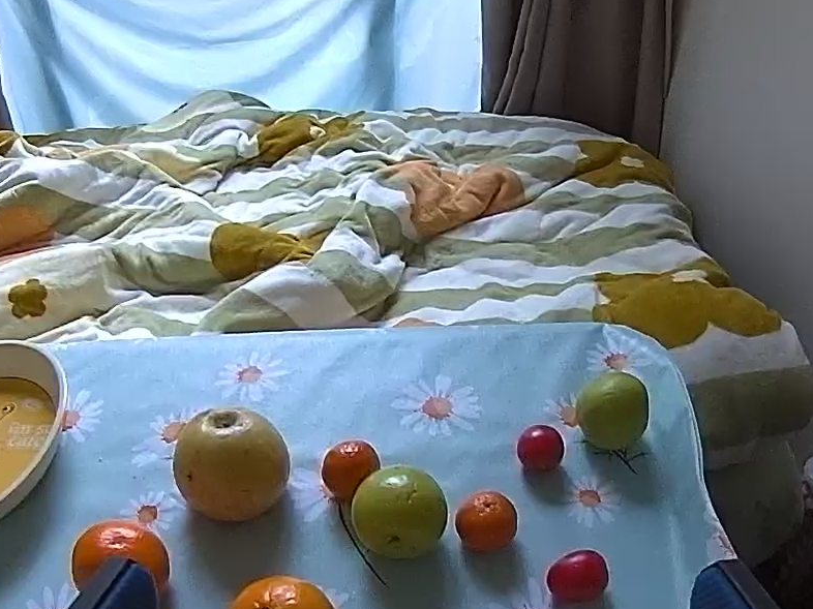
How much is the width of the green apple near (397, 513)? 0.05 metres
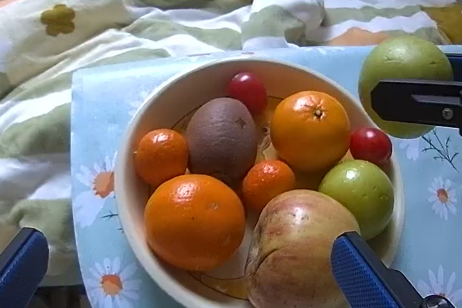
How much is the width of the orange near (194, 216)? 0.06 metres
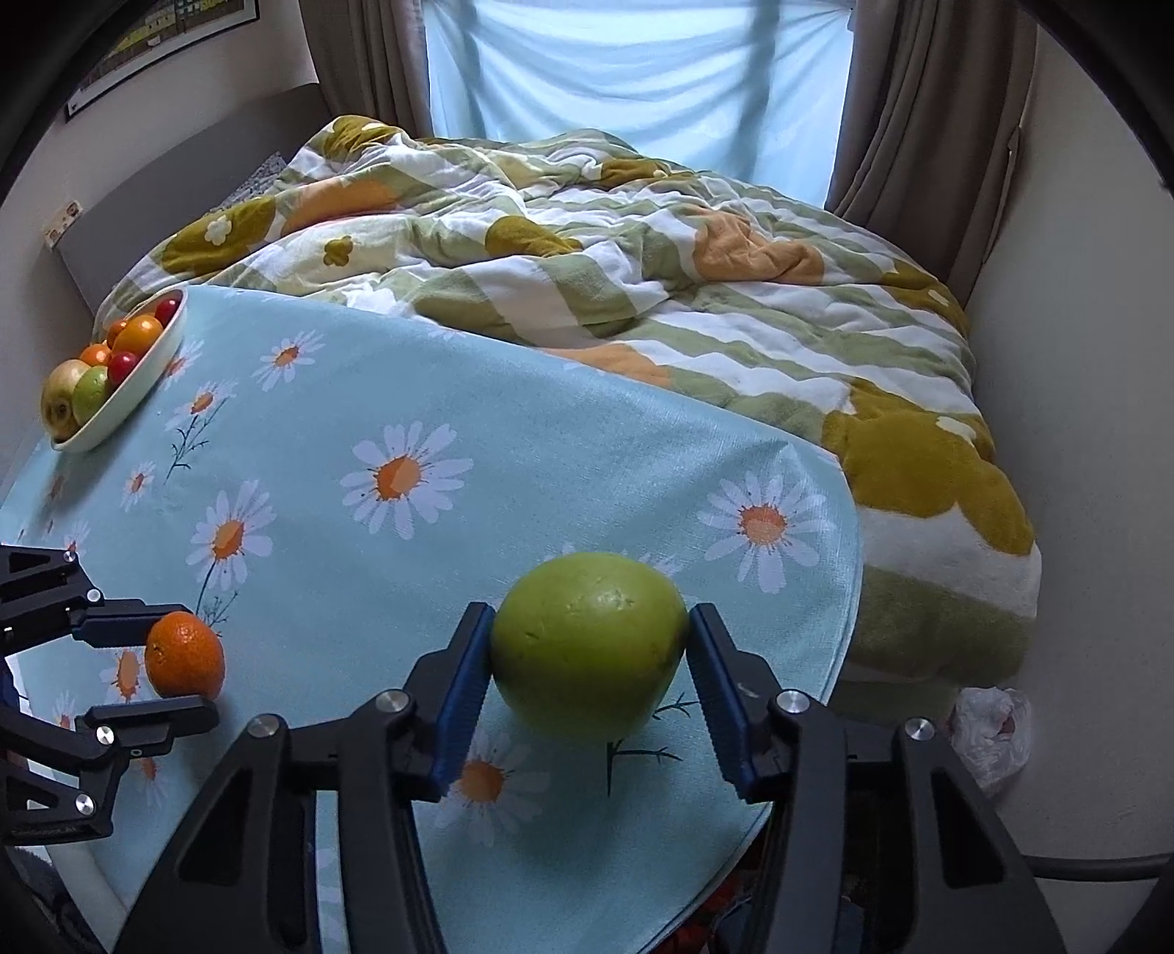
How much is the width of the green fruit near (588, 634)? 0.04 metres
